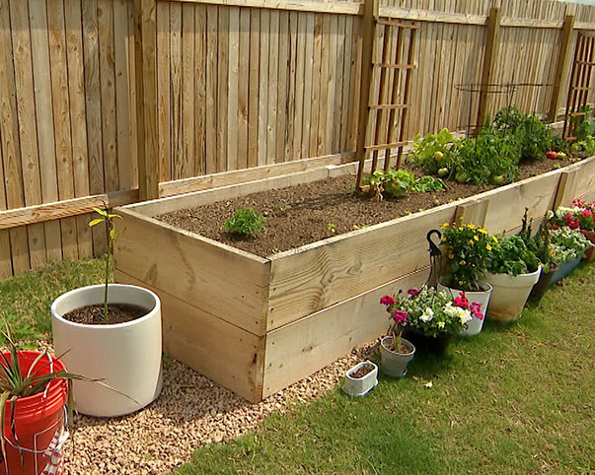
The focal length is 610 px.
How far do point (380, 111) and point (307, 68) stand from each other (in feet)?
2.77

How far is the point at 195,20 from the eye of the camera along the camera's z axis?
4516 millimetres

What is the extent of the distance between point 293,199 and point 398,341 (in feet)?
4.98

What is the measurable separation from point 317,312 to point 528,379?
128 centimetres

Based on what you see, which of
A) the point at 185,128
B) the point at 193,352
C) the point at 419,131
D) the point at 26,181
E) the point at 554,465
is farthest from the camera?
the point at 419,131

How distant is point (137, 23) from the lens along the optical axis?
414 centimetres

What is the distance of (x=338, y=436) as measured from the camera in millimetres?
2877

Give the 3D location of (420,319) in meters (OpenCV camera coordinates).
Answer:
(0.69, 0.46, 3.45)

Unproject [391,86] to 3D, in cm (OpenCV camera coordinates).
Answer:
(100, -161, 649)

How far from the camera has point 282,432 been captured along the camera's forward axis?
2.88 metres

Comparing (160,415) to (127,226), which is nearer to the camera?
(160,415)

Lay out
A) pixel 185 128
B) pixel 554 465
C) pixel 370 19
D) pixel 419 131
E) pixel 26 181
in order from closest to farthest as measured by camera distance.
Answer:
pixel 554 465 < pixel 26 181 < pixel 185 128 < pixel 370 19 < pixel 419 131

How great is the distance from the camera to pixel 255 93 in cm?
513

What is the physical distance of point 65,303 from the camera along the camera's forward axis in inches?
117

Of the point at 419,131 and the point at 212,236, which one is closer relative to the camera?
the point at 212,236

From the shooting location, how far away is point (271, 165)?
17.9 feet

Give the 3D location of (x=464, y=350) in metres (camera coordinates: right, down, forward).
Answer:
(1.01, 0.69, 3.73)

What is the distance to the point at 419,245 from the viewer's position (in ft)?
13.2

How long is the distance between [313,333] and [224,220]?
3.35ft

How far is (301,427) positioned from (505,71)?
668 cm

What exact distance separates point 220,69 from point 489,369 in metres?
2.98

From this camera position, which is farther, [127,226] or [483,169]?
[483,169]

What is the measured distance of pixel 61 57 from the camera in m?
3.96
